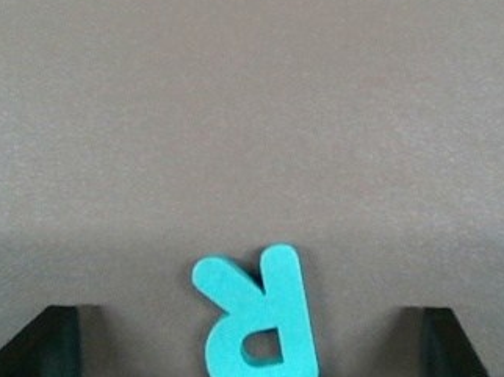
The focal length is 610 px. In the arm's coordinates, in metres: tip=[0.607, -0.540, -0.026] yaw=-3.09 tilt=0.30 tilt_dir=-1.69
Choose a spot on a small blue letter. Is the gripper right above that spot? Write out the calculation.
Small blue letter: at (273, 308)
Where the gripper would land: (251, 337)
Offset right in the picture ~ 0.006 m
Offset up in the picture ~ 0.010 m
Picture right, in the arm's axes = (cos(yaw), sin(yaw)) = (cos(-3.09), sin(-3.09)) = (-0.999, -0.052)
Picture up, in the arm's axes = (-sin(yaw), cos(yaw)) = (0.052, -0.999)
Move = offset right * picture right + offset up * picture up = 0.006 * (-0.999, -0.052) + 0.010 * (0.052, -0.999) = (-0.005, -0.010) m
New position = tip + move = (0.607, -0.540) + (-0.005, -0.010) = (0.602, -0.550) m
Length of the move = sqrt((-0.005)**2 + (-0.010)**2) = 0.011 m
Lined up (within 0.02 m)? 0.011 < 0.02, so yes
